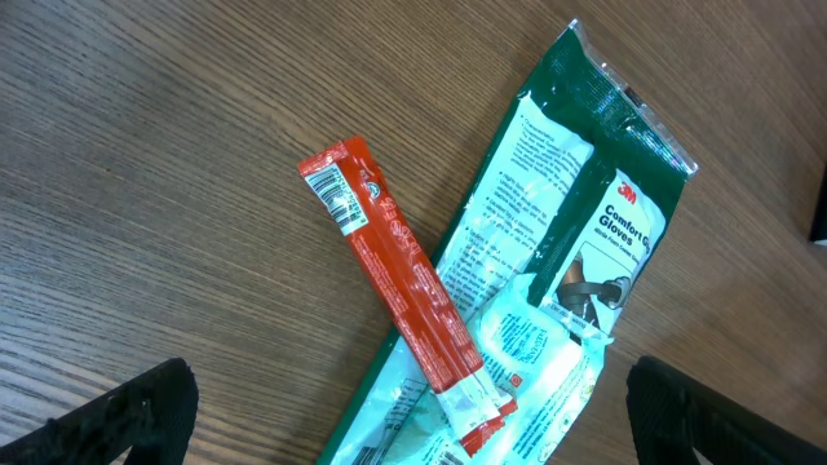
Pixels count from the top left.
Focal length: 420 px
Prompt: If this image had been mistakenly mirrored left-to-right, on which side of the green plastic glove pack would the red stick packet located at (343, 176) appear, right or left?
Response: right

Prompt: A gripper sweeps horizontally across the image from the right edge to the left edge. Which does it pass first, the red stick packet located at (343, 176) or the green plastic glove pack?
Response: the green plastic glove pack

